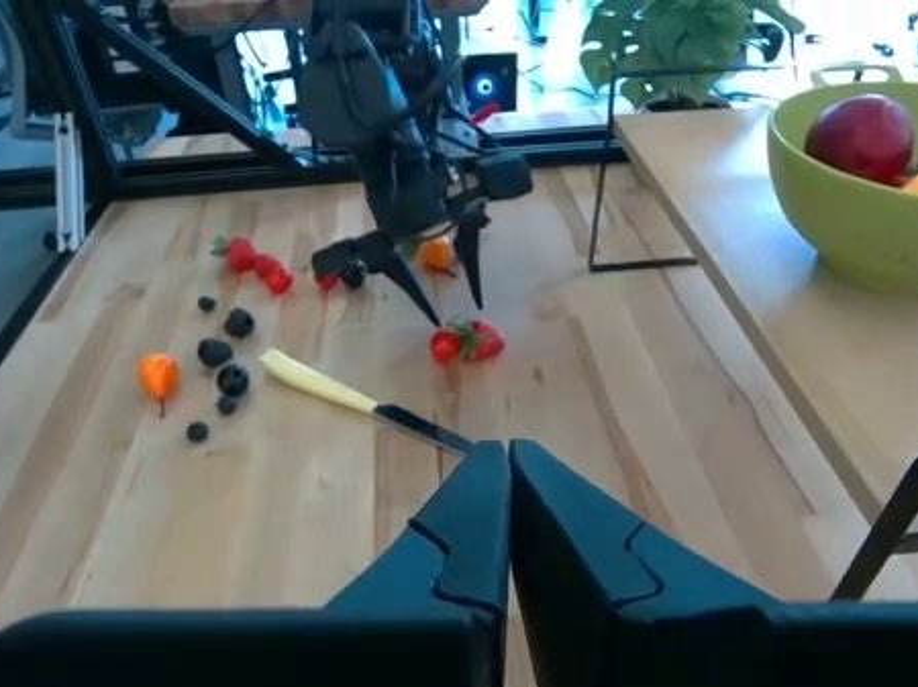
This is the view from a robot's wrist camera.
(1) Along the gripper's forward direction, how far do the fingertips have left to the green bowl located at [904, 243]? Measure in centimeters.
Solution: It's 18.7 cm.
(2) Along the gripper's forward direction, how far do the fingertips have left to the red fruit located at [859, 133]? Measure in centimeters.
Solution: It's 23.5 cm.
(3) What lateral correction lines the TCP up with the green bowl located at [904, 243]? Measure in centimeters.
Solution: 18.3 cm right, approximately.
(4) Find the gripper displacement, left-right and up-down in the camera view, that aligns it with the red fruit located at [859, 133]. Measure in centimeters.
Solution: Adjust 18.3 cm right and 4.8 cm up.
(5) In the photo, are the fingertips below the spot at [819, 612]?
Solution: No.
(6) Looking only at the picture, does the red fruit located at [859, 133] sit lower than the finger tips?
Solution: No.
